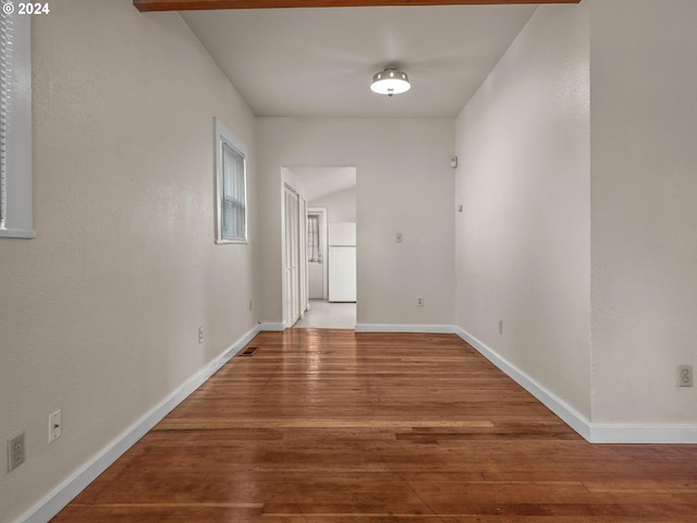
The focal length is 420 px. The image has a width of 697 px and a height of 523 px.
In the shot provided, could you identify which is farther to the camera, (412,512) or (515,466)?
(515,466)

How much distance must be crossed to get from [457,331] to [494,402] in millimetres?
2275

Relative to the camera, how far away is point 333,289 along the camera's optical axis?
27.8 ft

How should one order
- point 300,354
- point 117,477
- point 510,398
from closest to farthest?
point 117,477 < point 510,398 < point 300,354

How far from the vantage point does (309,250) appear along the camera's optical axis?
9.30m

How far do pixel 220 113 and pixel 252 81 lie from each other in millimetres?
534

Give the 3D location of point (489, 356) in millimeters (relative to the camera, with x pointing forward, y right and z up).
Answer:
(3838, 1281, -866)

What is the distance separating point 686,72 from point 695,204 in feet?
2.18

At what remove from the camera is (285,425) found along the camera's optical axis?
7.95 ft

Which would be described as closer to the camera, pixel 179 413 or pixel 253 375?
pixel 179 413

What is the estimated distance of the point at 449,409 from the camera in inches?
105

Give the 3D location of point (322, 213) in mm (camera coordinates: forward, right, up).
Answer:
(9109, -552, 1045)

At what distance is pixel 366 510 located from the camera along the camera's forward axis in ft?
5.36

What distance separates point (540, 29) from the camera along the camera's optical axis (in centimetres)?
276

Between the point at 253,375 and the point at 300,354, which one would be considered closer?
the point at 253,375

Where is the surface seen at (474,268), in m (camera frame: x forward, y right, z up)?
(4.40, 1.31, -0.07)

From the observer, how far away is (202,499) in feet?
5.63

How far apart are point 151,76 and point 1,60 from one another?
1148 millimetres

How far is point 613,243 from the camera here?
85.4 inches

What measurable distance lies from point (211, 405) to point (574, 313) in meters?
2.27

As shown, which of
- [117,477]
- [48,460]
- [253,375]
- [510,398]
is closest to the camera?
[48,460]

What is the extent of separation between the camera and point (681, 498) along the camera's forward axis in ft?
5.61

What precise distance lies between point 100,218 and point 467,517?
78.6 inches
